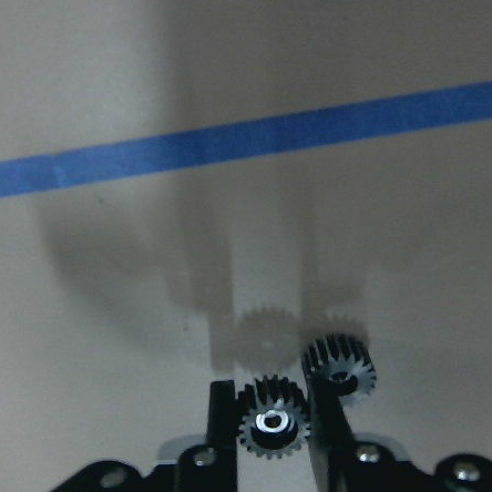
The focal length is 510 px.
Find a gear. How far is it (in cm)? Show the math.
Position in the image: (274, 428)
Opposite edges: (273, 377), (273, 455)
Size in the image = 455 - 377 = 78 px
Actual size ~ 2.3 cm
Depth = focal length * actual size / size in the image = 510 * 2.3 / 78 = 15.0 cm
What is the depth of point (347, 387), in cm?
15.9
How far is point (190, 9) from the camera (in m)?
0.12
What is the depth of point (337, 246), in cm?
15.0
